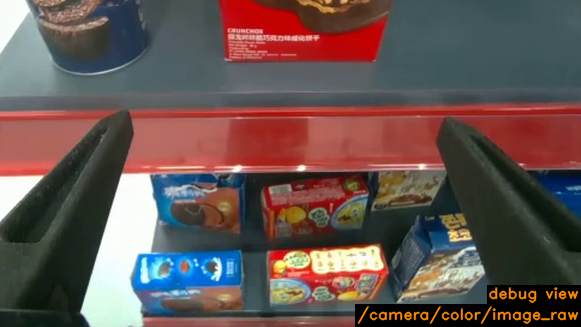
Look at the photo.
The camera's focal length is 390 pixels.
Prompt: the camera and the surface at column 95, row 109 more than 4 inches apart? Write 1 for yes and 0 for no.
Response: 1

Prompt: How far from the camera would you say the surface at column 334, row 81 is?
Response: It's about 9.7 inches away.

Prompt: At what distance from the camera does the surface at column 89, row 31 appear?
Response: The depth is 8.7 inches.

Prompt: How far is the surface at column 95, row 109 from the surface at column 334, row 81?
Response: About 5.8 inches apart.

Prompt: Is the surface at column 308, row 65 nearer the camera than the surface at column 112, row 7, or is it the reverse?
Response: The surface at column 112, row 7.

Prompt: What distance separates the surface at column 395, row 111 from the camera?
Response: About 9.4 inches.

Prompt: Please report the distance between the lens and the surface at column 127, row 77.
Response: Depth: 9.5 inches.

